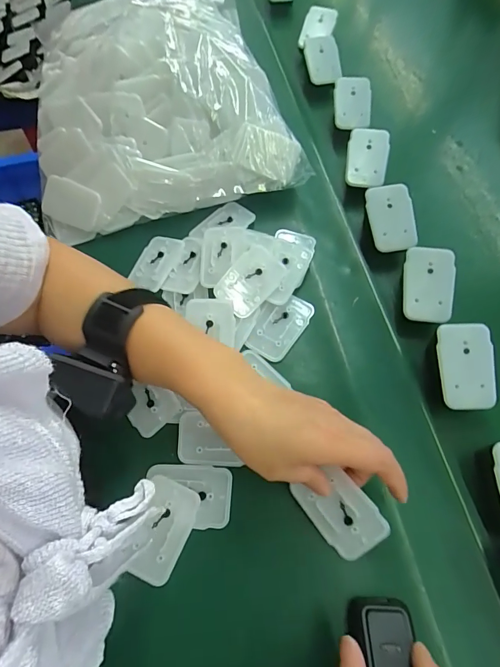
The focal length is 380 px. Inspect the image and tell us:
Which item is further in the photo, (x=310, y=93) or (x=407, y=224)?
(x=310, y=93)

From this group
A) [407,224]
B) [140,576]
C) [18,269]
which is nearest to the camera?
[18,269]

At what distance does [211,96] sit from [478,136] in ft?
3.081

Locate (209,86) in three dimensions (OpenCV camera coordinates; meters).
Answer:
(-0.039, -0.240, 0.366)

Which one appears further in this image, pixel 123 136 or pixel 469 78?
pixel 469 78

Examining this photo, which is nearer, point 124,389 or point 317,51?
point 124,389

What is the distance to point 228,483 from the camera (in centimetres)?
30.3

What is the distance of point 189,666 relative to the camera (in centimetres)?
25.9

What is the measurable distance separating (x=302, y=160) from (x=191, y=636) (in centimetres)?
42.3

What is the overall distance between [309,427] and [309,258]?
192 mm

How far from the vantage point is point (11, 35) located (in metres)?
0.802

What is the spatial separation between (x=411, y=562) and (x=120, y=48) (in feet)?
1.728

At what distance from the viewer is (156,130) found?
0.394 meters

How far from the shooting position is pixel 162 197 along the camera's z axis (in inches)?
15.51

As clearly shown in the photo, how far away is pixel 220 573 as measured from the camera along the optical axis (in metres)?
0.284

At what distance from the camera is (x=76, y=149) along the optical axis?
1.311ft

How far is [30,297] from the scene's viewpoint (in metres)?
0.260

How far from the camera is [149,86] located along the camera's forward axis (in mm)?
389

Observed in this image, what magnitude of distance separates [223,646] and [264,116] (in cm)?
45.3

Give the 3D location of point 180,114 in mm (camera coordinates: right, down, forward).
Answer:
(-72, -227, 389)

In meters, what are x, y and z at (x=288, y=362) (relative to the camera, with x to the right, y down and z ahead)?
(0.035, 0.026, 0.343)

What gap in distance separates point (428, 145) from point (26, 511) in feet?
3.943

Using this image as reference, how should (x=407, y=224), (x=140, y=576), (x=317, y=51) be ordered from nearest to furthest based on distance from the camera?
(x=140, y=576) → (x=407, y=224) → (x=317, y=51)
